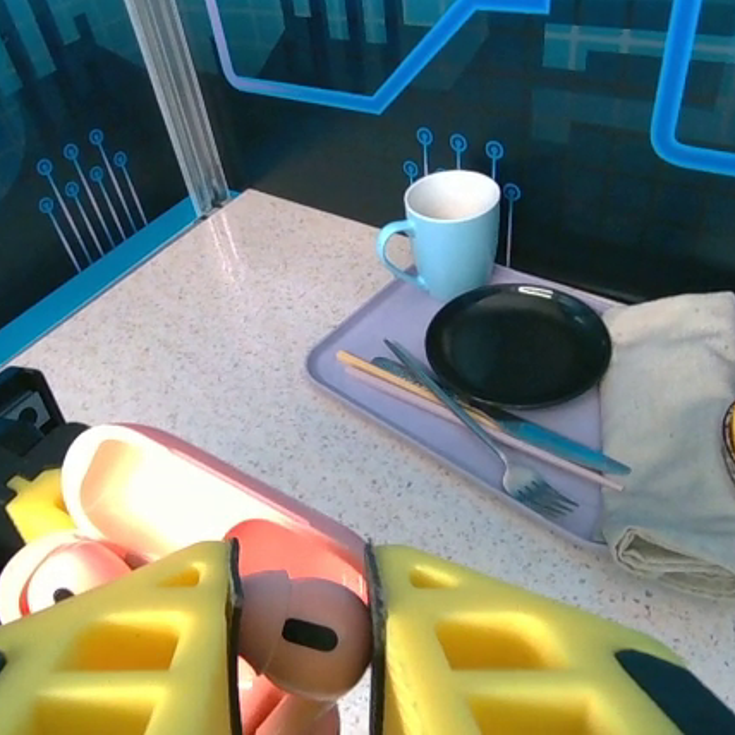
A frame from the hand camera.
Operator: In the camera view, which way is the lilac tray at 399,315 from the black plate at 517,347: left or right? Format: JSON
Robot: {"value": "left"}
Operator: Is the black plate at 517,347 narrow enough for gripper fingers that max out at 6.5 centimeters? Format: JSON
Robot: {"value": false}
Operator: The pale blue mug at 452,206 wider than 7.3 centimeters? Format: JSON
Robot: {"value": true}
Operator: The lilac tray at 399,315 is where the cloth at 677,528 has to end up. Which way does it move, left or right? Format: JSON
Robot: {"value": "left"}
